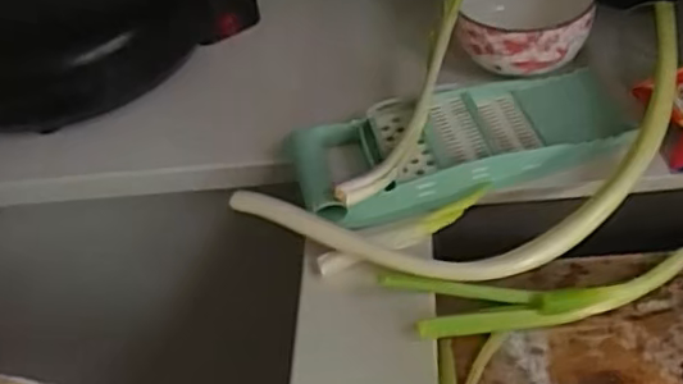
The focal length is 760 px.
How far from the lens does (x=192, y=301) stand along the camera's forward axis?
2.533 ft

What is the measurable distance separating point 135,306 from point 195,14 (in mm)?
290

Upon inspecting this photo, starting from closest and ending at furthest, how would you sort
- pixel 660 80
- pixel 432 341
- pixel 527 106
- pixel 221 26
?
pixel 432 341
pixel 660 80
pixel 527 106
pixel 221 26

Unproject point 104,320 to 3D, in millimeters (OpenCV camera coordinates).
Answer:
(-226, 123, 781)

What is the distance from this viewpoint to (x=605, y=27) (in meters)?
0.671

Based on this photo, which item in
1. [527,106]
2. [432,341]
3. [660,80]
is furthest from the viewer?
[527,106]

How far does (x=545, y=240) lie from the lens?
52.1 centimetres

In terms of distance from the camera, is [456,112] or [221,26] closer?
[456,112]

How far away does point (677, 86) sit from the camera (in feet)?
1.881

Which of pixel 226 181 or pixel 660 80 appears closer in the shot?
pixel 660 80

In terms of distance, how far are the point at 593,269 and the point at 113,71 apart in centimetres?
43.2

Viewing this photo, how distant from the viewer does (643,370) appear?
1.693 ft

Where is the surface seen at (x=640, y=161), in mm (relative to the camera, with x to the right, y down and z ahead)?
(218, -22, 533)

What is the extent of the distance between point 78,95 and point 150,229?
148 millimetres

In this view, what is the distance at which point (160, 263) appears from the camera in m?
0.765

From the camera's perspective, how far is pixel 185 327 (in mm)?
776

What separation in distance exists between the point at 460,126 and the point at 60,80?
336mm

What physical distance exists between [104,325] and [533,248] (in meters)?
0.454

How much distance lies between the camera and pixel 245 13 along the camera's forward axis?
76.3cm

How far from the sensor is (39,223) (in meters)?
0.753

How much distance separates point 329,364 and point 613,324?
20.6 cm

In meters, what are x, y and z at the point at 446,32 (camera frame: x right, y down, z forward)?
(0.088, -0.133, 0.622)
